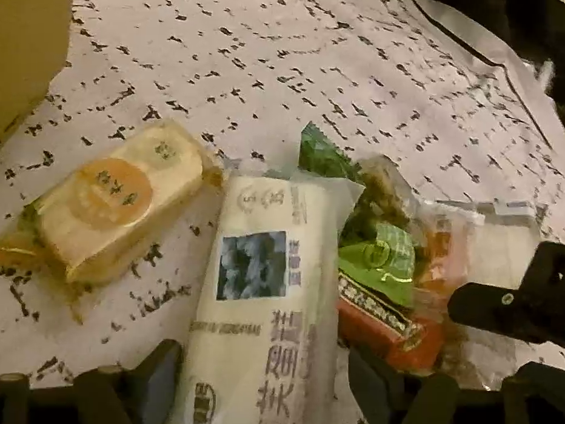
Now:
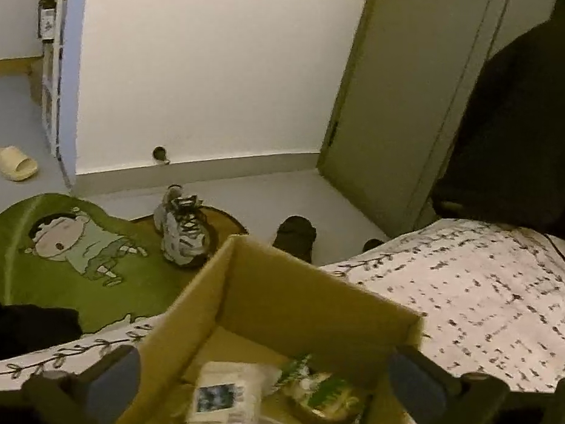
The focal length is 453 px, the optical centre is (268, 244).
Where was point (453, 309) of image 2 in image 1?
[232, 18]
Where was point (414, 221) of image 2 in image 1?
hidden
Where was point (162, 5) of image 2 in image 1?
out of view
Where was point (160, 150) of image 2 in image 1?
out of view
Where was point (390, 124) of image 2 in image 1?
out of view
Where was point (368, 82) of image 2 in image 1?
out of view
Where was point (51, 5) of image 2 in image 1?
out of view
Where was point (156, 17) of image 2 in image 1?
out of view
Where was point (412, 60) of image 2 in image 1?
out of view
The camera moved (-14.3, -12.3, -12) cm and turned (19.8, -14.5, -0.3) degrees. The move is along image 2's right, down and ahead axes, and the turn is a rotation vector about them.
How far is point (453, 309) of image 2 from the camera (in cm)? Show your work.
Match in image 1: (232, 18)
Lens distortion: too large to triangulate
Depth ≈ 45.4 cm
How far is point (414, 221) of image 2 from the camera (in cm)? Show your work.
Match in image 1: hidden, so can't triangulate
Depth ≈ 135.5 cm
